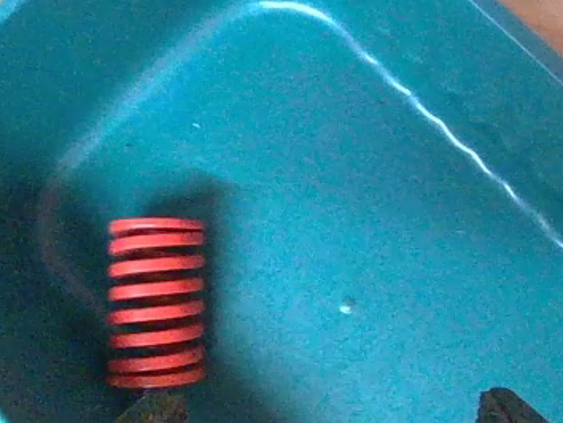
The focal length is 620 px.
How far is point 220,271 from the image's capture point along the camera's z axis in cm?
21.7

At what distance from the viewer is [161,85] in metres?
0.23

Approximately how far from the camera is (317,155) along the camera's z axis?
217 millimetres

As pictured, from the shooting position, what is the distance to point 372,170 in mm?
213

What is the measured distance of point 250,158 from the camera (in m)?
0.22

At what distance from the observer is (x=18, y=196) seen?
217mm

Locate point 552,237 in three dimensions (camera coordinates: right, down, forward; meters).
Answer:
(0.090, 0.009, 0.199)

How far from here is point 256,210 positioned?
0.22 metres

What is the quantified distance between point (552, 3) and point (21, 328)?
0.21m

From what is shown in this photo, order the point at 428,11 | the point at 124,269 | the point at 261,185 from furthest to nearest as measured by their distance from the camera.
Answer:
the point at 261,185, the point at 124,269, the point at 428,11

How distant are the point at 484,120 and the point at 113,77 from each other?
127 mm

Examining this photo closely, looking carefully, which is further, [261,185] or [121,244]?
[261,185]

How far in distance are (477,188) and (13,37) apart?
0.15 meters

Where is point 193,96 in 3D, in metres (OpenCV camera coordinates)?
(-0.032, -0.042, 0.227)

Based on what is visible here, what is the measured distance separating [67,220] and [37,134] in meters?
0.03

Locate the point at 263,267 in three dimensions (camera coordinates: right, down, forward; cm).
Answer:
(-0.6, 1.9, 21.5)

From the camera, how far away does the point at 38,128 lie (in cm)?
21.0

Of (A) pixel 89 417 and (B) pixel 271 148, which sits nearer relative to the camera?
(A) pixel 89 417

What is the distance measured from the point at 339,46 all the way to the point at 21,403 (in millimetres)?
150

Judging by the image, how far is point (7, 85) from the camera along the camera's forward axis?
18.9cm

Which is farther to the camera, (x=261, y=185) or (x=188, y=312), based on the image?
(x=261, y=185)

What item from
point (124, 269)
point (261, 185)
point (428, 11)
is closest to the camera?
point (428, 11)

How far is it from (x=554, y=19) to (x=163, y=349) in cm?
17.5
